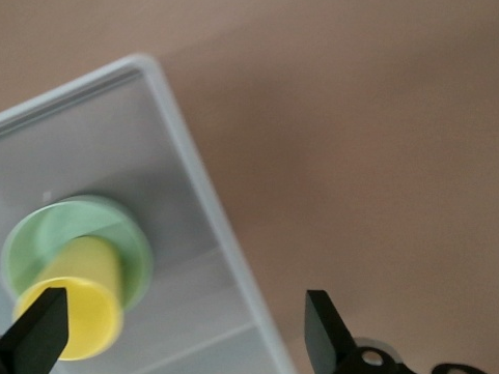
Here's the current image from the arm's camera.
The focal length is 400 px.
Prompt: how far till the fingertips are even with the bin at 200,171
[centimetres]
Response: 21.5

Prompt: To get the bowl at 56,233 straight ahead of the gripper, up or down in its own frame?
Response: down

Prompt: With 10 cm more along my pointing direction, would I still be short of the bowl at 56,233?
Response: yes

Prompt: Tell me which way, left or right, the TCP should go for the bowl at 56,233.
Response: left

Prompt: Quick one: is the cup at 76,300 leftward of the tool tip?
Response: yes

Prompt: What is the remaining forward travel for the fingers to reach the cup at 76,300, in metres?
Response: 0.096

